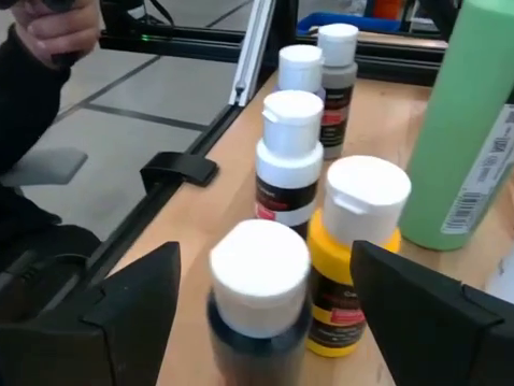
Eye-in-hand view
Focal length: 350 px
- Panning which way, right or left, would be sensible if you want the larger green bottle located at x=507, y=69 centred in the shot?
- Right
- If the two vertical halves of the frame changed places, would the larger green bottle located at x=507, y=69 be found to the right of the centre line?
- No
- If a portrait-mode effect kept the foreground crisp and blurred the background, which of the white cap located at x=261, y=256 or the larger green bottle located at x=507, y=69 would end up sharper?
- The white cap
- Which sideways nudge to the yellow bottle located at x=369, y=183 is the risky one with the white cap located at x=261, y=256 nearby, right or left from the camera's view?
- Left
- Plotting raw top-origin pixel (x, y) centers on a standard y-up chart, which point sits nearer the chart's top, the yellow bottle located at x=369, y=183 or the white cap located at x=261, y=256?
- The white cap
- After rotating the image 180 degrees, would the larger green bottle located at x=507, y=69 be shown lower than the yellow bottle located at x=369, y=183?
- Yes
